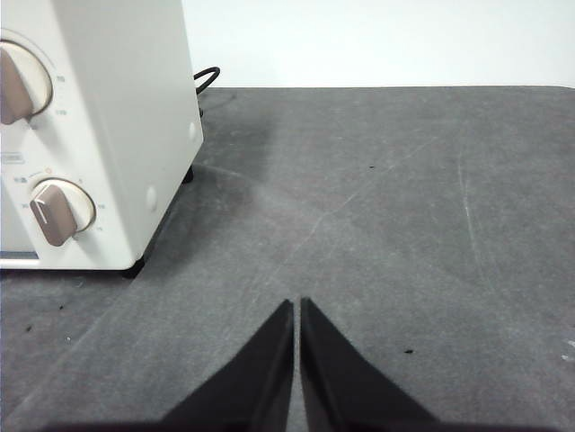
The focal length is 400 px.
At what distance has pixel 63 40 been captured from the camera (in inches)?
7.51

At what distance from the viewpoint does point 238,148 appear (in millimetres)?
488

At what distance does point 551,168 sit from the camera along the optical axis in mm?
427

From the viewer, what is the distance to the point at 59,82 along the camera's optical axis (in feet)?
0.66

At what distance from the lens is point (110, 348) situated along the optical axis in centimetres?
24.9

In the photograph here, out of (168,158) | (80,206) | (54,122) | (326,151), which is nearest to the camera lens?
(54,122)

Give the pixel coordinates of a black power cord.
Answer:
(215, 71)

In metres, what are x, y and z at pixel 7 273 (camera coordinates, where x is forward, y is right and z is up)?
(0.307, -0.217, -0.044)

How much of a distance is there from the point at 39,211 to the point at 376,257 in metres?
0.23

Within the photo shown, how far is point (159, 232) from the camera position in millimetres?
348

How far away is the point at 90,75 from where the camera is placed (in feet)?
0.70

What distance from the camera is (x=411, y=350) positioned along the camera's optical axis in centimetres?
24.4

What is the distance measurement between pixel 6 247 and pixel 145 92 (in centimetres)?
13.8

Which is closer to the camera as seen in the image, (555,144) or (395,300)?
(395,300)

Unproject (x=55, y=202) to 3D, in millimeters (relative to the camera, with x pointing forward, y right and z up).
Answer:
(229, -134, 7)

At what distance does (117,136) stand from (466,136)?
41.3 centimetres

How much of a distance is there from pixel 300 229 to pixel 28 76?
21.8 centimetres

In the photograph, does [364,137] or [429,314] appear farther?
[364,137]
